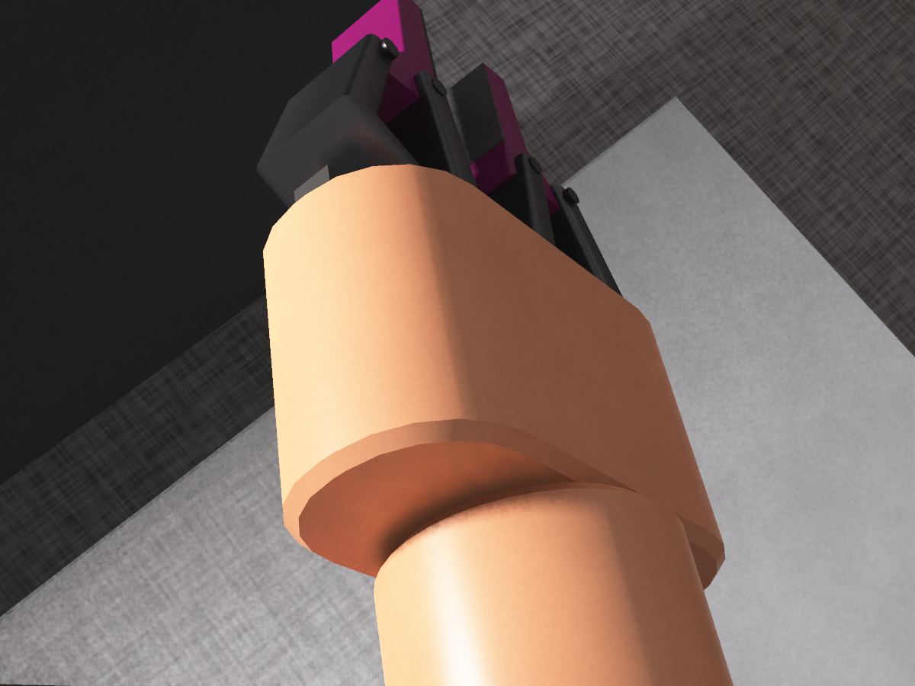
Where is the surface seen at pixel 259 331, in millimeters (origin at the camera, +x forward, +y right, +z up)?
(1335, -230, 13)

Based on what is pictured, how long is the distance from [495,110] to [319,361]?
0.11 m

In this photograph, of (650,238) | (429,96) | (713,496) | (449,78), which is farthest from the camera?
(449,78)

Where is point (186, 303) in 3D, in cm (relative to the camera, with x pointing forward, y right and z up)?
(116.3, -27.5, 4.0)

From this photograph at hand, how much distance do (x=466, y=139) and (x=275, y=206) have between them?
0.86 m

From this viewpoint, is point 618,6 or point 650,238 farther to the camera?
point 618,6

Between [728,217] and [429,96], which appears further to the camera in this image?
[728,217]

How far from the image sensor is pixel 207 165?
903mm

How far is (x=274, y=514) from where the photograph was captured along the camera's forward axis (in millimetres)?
559

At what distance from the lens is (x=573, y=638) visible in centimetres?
16.2

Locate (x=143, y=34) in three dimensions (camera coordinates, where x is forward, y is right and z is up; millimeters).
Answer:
(673, -184, 181)

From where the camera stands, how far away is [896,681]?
605 mm

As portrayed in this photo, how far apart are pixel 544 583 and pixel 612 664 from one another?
0.01 meters

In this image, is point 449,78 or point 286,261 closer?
point 286,261

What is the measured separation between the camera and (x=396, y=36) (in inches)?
9.90

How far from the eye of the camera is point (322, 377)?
177mm

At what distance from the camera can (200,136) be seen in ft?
2.79

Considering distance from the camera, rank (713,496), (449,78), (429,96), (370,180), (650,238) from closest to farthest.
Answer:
(370,180)
(429,96)
(713,496)
(650,238)
(449,78)

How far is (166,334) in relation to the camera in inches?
47.27

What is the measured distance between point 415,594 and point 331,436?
2.8cm

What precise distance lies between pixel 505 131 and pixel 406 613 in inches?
5.19

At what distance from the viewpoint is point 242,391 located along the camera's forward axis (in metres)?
1.31

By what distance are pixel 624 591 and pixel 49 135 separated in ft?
2.00
